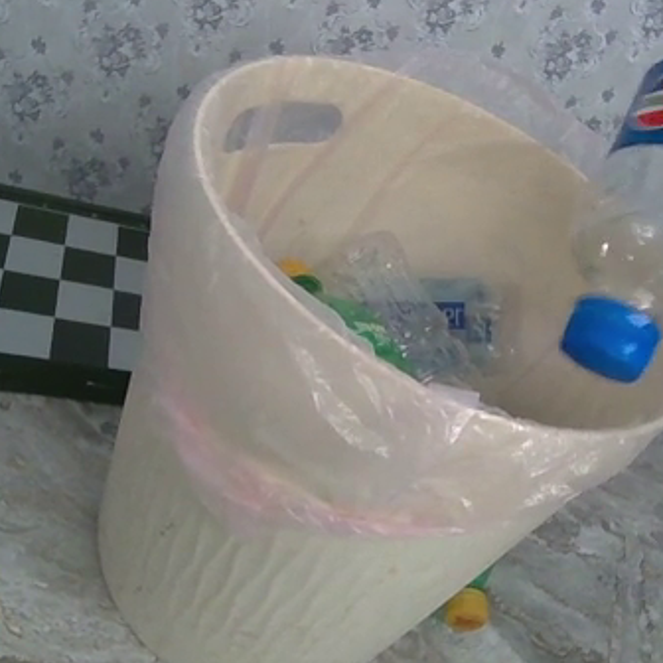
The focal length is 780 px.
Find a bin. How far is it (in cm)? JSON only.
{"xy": [302, 498], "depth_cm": 30.2}
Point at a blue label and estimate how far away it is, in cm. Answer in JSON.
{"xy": [658, 121], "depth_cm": 24.9}
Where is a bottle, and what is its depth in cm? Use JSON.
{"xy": [662, 241], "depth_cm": 24.8}
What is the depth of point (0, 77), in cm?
62.0
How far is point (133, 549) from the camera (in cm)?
42.2
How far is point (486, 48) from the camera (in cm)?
65.0
